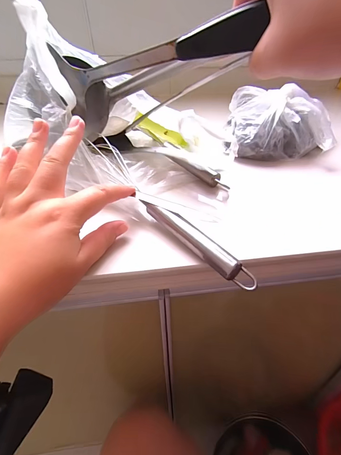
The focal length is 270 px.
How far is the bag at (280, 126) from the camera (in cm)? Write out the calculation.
Edges: (225, 125), (331, 125)
Actual size ≈ 15.1 cm
Size in the image = 331 − 225 = 106 px
Depth = focal length × actual size / size in the image = 270 × 15.1 / 106 = 38.5 cm
